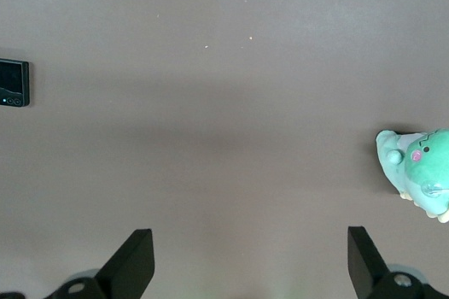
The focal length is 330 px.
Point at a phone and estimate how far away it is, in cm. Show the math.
Pixel: (13, 73)
Opposite edges: (13, 60), (13, 106)
Apparent size = 106 − 60 = 46 px
True size ≈ 8.5 cm
Distance from the camera = focal length × true size ÷ apparent size = 330 × 8.5 ÷ 46 = 61.0 cm
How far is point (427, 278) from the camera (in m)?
0.68
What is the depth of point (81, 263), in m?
0.68
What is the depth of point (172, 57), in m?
0.59
